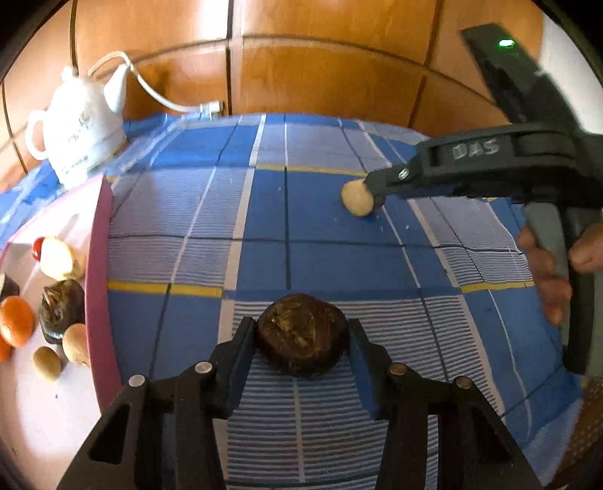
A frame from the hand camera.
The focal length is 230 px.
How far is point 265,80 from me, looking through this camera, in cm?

Its depth is about 33.4 centimeters.

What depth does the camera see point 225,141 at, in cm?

Approximately 27.5 centimeters.

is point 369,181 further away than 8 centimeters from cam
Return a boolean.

True

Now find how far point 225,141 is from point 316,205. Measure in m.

Somewhere around 0.178 meters.

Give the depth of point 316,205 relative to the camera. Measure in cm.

About 20.4 centimeters from the camera.

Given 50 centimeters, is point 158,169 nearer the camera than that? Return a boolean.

True

